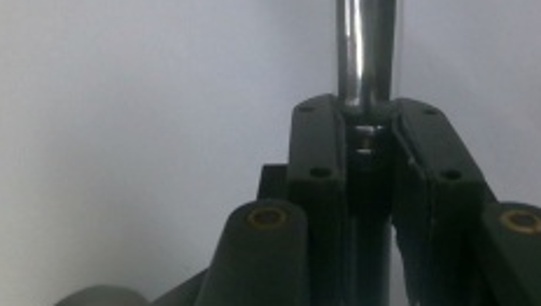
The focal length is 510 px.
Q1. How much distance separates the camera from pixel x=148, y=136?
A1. Roughly 7.0 inches from the viewpoint.

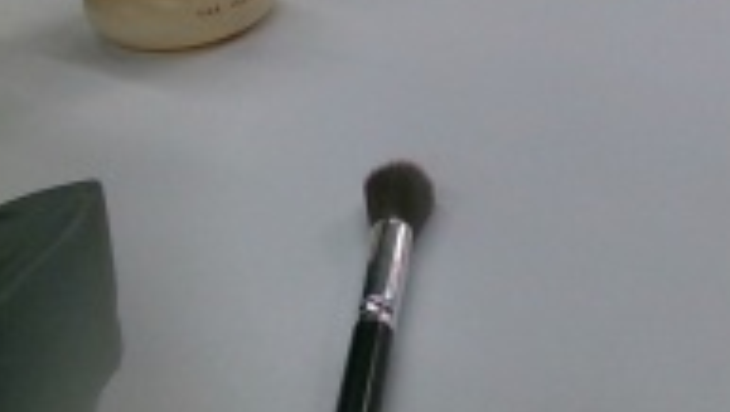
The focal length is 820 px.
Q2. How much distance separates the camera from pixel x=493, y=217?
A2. Roughly 11.4 inches from the viewpoint.

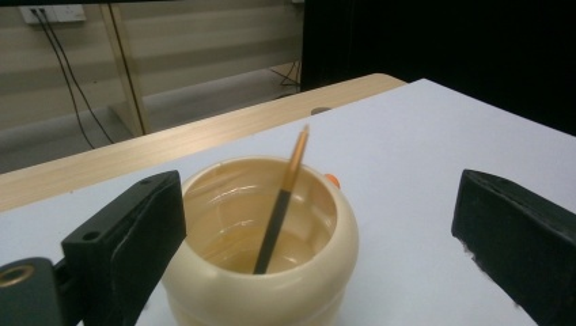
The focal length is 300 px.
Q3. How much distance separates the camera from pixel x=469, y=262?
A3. Roughly 9.6 inches from the viewpoint.

